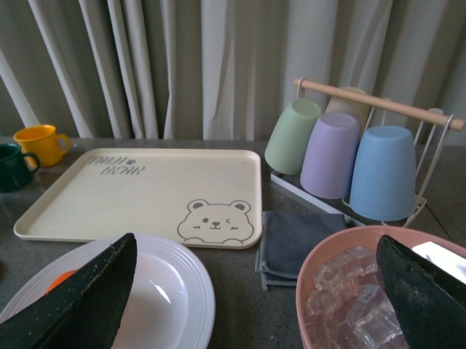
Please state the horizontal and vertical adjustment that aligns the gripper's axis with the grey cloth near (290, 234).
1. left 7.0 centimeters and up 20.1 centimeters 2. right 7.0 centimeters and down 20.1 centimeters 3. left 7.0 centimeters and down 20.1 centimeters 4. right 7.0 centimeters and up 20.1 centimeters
2
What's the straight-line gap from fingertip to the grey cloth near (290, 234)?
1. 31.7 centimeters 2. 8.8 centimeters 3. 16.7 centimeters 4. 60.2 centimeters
1
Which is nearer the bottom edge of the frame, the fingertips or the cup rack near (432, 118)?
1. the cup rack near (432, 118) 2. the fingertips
2
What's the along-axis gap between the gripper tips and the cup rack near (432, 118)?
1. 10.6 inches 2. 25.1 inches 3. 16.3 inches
1
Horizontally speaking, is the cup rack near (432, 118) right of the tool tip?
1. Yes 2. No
1
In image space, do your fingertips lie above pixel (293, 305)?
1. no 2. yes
2
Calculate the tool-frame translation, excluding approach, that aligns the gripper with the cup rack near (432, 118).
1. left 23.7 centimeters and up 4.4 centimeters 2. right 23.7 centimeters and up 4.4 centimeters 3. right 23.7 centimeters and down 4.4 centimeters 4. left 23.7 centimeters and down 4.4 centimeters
3
